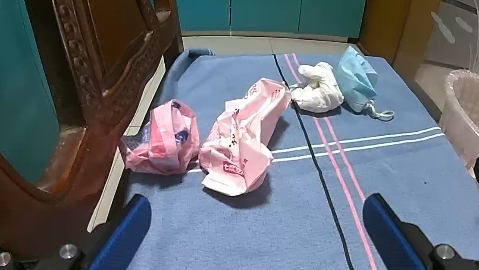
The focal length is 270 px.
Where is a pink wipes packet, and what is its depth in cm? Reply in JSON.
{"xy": [245, 138], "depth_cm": 23.0}
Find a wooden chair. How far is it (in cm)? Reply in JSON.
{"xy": [64, 26], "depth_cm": 13.7}
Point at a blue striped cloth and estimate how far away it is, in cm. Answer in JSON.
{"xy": [249, 259], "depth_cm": 19.2}
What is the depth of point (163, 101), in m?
0.327
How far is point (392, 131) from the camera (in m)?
0.313
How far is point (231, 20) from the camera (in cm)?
151.9
